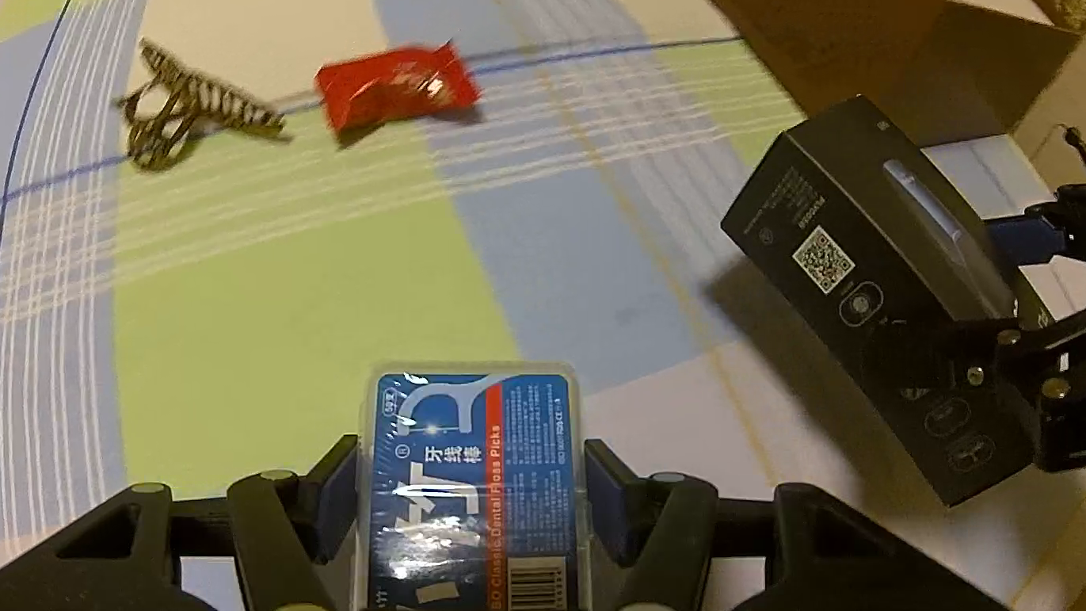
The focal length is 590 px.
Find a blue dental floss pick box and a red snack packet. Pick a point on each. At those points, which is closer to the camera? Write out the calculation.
Blue dental floss pick box: pixel (475, 477), depth ~ 13.1 cm
Red snack packet: pixel (396, 85), depth ~ 24.9 cm
Compare the depths: 13.1 < 24.9
Answer: blue dental floss pick box
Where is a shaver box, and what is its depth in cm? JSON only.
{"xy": [875, 295], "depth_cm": 14.0}
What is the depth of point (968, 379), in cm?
11.8
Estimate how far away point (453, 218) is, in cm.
23.9
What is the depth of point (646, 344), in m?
0.214
